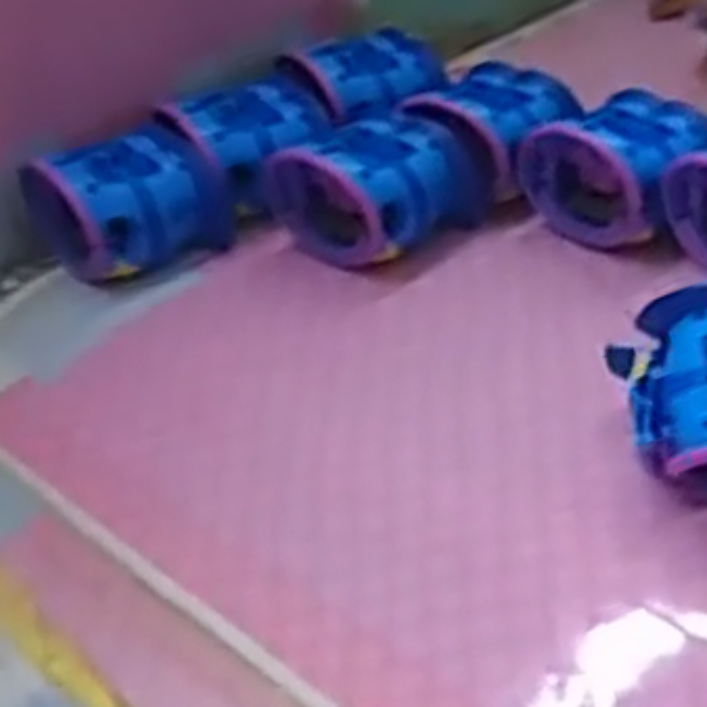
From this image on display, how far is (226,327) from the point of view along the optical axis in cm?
75.2

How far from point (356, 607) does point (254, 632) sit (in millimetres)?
42

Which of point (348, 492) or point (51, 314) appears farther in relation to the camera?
point (51, 314)

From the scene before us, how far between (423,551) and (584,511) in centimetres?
6.8

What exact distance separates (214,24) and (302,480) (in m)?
0.361

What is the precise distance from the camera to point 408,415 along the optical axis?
66.6cm

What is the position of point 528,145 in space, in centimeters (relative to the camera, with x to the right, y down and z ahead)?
(9.5, -11.4, 77.1)

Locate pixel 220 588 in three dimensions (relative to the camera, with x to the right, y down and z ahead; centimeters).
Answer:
(-5.5, 9.8, 60.1)

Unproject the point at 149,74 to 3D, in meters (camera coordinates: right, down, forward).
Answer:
(-0.127, -0.174, 0.882)

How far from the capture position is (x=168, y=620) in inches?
23.19

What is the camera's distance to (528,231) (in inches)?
31.20

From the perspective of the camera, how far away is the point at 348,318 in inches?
28.94

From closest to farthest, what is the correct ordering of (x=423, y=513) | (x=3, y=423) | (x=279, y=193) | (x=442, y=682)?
(x=442, y=682), (x=423, y=513), (x=3, y=423), (x=279, y=193)

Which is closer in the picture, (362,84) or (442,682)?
(442,682)

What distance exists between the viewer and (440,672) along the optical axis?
549 millimetres

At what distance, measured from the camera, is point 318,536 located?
2.012ft

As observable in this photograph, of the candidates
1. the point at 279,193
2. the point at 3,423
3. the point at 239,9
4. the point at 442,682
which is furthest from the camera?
the point at 239,9

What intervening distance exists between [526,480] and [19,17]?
445 mm

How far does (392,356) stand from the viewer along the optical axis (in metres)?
0.704

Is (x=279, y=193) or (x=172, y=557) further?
(x=279, y=193)

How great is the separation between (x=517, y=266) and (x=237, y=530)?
0.742 feet

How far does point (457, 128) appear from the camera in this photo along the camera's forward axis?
774 millimetres

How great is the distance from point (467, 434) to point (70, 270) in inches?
10.66
